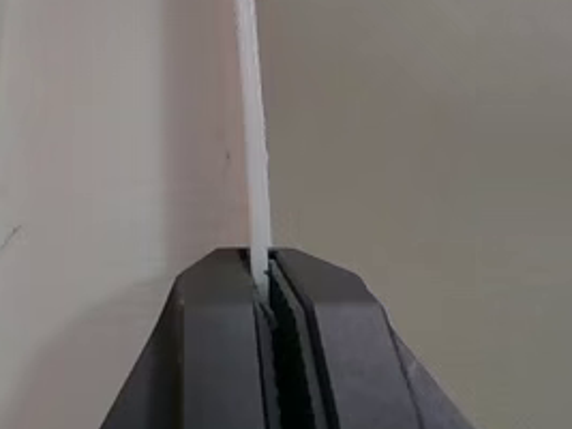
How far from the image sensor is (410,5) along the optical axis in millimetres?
176

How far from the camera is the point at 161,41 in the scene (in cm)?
14.2

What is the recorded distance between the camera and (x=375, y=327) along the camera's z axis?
7.8 centimetres

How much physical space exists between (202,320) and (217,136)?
0.07 m

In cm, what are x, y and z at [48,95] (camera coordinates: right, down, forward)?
(-3.9, -1.9, 13.2)

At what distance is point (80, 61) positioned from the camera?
5.37 inches

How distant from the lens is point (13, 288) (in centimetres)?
11.6

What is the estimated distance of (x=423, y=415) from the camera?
2.73 inches

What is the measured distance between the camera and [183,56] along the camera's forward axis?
5.57 inches

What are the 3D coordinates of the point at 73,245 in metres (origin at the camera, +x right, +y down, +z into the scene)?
(-0.031, 0.005, 0.120)

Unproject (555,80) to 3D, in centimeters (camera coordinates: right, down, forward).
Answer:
(5.4, -2.7, 17.4)

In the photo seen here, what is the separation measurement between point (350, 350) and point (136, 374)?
18mm

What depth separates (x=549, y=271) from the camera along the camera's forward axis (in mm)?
147

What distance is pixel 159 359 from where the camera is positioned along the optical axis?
72 mm
